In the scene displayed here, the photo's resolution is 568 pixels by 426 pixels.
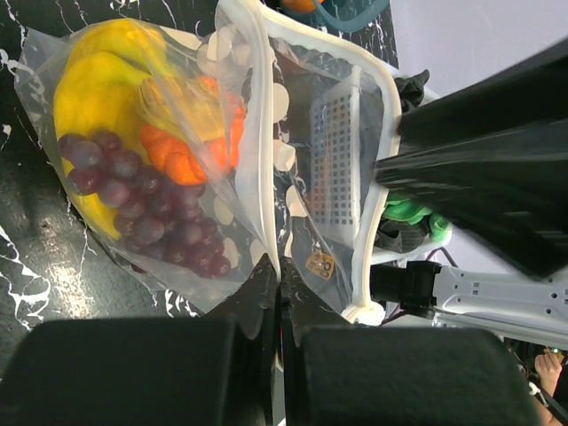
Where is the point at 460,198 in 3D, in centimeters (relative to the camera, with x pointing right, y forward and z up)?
(6.7, 13.3, 0.7)

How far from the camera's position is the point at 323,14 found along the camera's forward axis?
1.337ft

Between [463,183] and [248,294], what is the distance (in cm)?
9.0

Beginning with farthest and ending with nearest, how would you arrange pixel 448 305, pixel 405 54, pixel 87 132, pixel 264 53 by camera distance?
pixel 405 54 → pixel 448 305 → pixel 87 132 → pixel 264 53

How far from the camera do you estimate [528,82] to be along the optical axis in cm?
14.3

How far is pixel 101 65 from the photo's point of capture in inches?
8.96

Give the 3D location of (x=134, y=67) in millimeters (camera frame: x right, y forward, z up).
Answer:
(-99, 225, 97)

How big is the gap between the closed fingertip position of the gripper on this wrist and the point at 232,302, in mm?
59

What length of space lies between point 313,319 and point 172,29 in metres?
0.359

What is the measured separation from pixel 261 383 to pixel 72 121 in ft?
0.822

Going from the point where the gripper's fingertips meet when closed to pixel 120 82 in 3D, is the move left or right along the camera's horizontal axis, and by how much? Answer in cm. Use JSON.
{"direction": "left", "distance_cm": 10.9}

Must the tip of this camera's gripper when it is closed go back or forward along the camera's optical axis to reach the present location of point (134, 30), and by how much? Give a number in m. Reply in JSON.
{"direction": "forward", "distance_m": 0.068}

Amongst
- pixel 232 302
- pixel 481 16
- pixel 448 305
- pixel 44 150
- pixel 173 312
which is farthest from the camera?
pixel 481 16

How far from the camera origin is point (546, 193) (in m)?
0.112

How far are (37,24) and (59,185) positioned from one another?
4.94 inches

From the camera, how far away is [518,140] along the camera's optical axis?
0.366 feet

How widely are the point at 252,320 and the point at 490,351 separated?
0.054m

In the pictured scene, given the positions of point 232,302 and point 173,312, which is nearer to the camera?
point 232,302

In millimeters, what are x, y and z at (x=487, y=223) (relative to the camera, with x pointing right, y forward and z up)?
(77, 131, -3)

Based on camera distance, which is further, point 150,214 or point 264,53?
point 150,214

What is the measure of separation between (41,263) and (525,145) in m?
0.321

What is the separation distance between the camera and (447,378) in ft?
0.102

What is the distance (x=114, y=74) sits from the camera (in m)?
0.229

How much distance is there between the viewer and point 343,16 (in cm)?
46.3

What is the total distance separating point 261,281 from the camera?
4.27 inches

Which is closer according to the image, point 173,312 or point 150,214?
point 150,214

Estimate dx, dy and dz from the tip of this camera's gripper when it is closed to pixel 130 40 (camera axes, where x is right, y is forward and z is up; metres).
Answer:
(-0.096, 0.069, 0.131)
